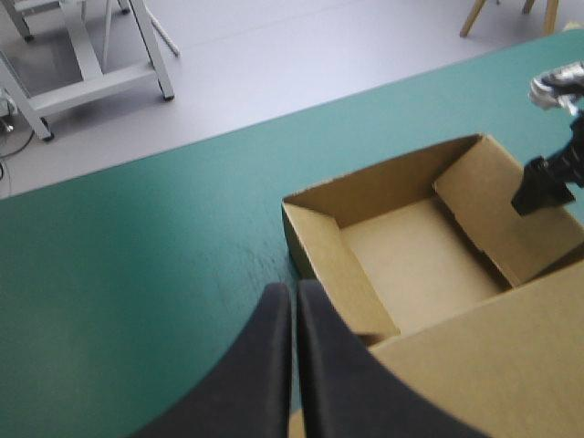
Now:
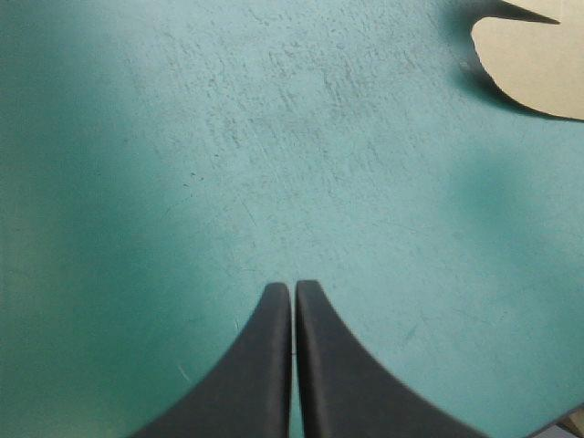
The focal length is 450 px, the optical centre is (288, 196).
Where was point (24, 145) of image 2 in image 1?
[132, 358]
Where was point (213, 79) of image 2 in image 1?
hidden
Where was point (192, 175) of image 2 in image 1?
hidden
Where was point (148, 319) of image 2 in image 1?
out of view
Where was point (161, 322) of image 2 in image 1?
out of view
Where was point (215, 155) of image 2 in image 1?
hidden
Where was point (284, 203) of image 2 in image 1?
hidden
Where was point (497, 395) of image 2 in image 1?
out of view
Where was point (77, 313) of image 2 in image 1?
out of view
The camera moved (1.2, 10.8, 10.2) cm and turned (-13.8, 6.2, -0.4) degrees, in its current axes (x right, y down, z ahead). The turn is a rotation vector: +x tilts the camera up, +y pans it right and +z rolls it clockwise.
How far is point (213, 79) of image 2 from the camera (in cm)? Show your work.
Match in image 1: hidden, so can't triangulate
Estimated depth ≈ 48.0 cm
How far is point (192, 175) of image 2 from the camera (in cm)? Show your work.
Match in image 1: hidden, so can't triangulate
Estimated depth ≈ 43.2 cm
